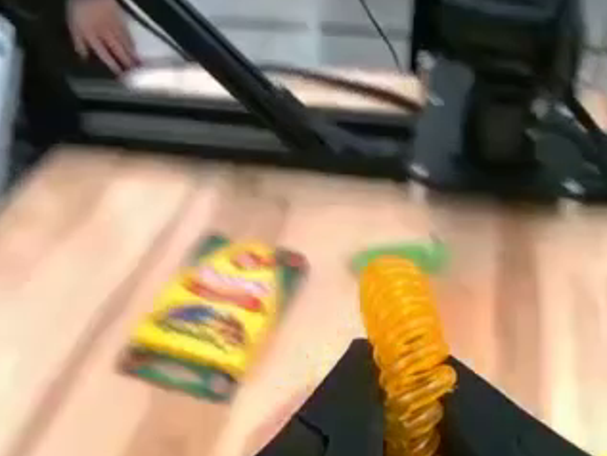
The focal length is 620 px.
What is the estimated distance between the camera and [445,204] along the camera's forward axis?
1.478 ft

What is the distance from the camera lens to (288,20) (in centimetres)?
266.3

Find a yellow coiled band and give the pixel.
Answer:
(403, 345)

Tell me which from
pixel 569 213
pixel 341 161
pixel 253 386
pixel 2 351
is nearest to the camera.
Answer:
pixel 253 386

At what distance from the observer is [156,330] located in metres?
0.360

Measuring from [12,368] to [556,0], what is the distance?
378 mm

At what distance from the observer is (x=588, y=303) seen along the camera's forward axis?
368 mm

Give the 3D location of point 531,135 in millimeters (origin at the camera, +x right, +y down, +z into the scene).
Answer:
(164, -67, 441)

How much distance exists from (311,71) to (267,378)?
34.6cm

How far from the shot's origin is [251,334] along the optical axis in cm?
35.3

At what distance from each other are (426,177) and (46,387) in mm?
280

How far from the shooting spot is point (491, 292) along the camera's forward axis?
1.248 feet

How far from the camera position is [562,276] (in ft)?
1.270

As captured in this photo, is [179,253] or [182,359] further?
[179,253]

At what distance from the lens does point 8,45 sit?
1.550ft

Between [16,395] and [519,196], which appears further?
[519,196]

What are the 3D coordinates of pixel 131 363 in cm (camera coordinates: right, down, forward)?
(-9.7, 7.7, 35.4)

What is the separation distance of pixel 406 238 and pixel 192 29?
206mm
